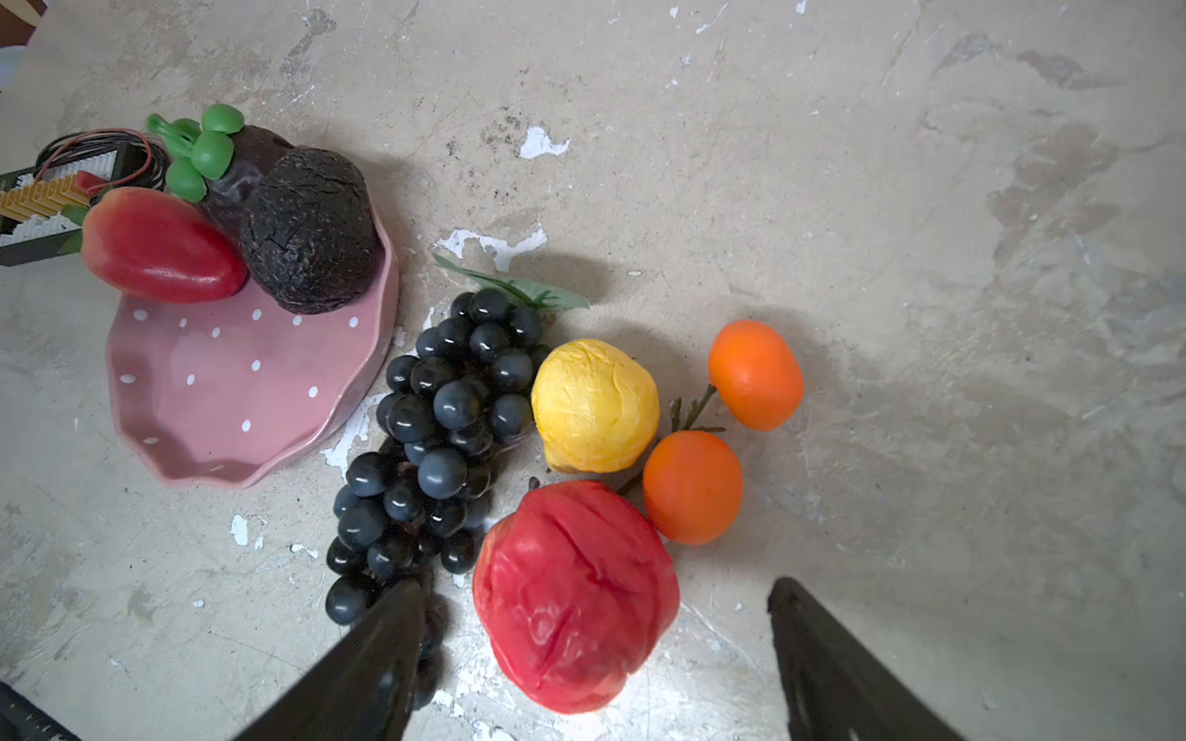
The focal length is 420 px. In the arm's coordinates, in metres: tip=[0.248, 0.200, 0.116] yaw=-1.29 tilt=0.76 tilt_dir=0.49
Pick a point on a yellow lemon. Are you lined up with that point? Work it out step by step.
Yellow lemon: pixel (593, 405)
Spot straight below the gripper: (618, 574)
Gap right in the image ≈ -0.010 m
Gap up in the image ≈ 0.054 m
Image right, in the arm's axes = (cos(yaw), sin(yaw)) = (cos(-1.29), sin(-1.29)) = (0.277, -0.961)
Image up, in the arm's axes = (-sin(yaw), cos(yaw)) = (0.961, 0.277)
Move = gap right · image right + gap up · image up = -0.010 · (0.277, -0.961) + 0.054 · (0.961, 0.277) = (0.049, 0.025) m
Goal = tip + move = (0.248, 0.200) + (0.049, 0.025) = (0.297, 0.225) m
Distance to move = √(0.049² + 0.025²) = 0.055 m
Lined up (within 0.02 m)? 0.055 ≥ 0.02, so no
